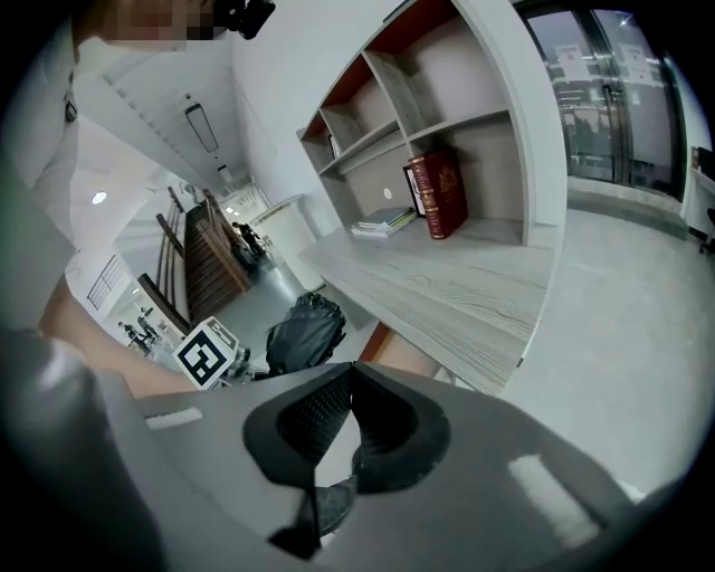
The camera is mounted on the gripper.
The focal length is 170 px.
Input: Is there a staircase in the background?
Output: Yes, a staircase with wooden railings is visible in the background.
Input: What's the depth of the surface at x=212, y=341 in this frame (cm)? Round it. Format: JSON
Output: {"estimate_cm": 17}
Input: Identify whichever of the surface at x=465, y=235 and the spot @ x=303, y=330 lies farther from the camera. Format: JSON
Output: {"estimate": "surface at x=465, y=235"}
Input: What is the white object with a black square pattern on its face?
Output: A cube with a fiducial marker
Input: What's the camera's distance to the surface at x=482, y=285 (cm)? Round it. Format: JSON
Output: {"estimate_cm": 27}
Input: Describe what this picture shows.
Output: A fisheye view past a black gripper shows a light wood-grain desk with shelves holding a thick red book and a small stack of books, with a staircase and people in the background on the left and glass doors on the right.
Input: i need the depth for the spot @ x=385, y=343
(Unit: cm) Round it. Format: JSON
Output: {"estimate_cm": 43}
